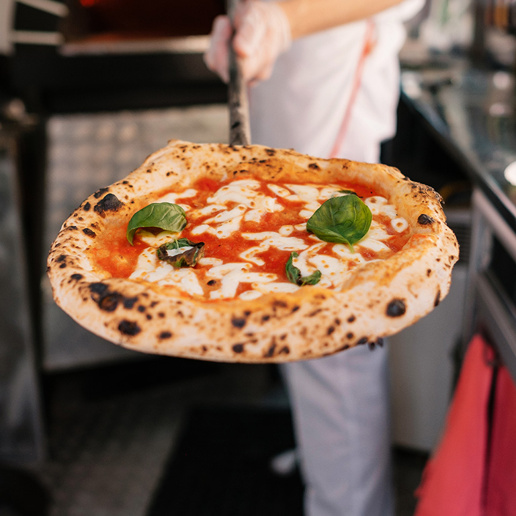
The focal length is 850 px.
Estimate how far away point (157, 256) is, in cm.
66.2
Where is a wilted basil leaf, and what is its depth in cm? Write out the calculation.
Position in the image: (157, 218)
Endpoints: (127, 226), (185, 213)
Apparent size = sqrt((185 - 127)**2 + (226 - 213)**2) = 59 px
True size ~ 4.6 cm
Distance from the camera = focal length * true size / apparent size = 850 * 4.6 / 59 = 66.3 cm
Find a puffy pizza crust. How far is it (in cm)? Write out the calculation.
Position in the image: (273, 312)
Endpoints: (48, 271), (457, 258)
Apparent size = sqrt((457 - 48)**2 + (271 - 258)**2) = 409 px
True size ~ 29.5 cm
Distance from the camera = focal length * true size / apparent size = 850 * 29.5 / 409 = 61.3 cm
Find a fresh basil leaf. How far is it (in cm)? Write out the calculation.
Position in the image: (340, 220)
Endpoints: (306, 226), (371, 216)
Apparent size = sqrt((371 - 306)**2 + (226 - 216)**2) = 66 px
True size ~ 5.0 cm
Distance from the camera = focal length * true size / apparent size = 850 * 5.0 / 66 = 64.4 cm
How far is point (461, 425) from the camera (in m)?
0.89
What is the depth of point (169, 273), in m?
0.65
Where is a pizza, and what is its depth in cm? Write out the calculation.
Position in the image: (252, 254)
Endpoints: (48, 261), (457, 248)
Apparent size = sqrt((457 - 48)**2 + (261 - 248)**2) = 409 px
True size ~ 31.4 cm
Distance from the camera = focal length * true size / apparent size = 850 * 31.4 / 409 = 65.3 cm
